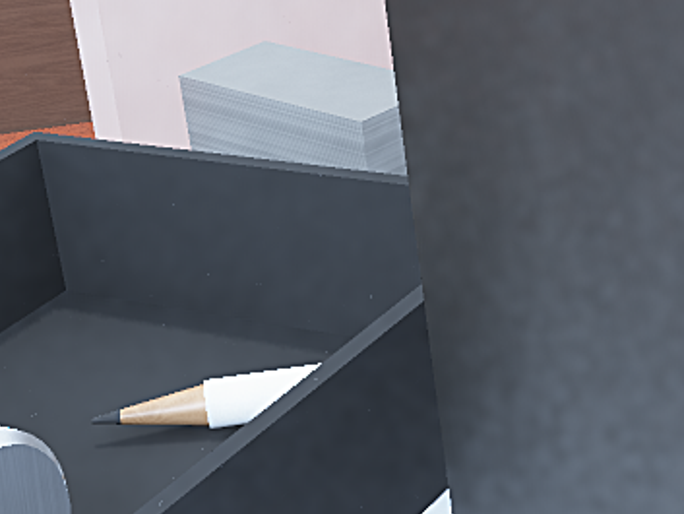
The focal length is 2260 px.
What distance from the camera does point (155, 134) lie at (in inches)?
96.30

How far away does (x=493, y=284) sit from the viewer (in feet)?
1.90

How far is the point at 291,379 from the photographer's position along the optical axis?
866 mm

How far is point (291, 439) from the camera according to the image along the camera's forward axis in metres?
0.73

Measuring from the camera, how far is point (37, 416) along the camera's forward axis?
2.973ft

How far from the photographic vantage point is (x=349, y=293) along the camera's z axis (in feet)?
3.03

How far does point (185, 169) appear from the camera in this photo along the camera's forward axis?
94.6 cm

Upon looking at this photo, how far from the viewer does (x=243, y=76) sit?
112.6 centimetres
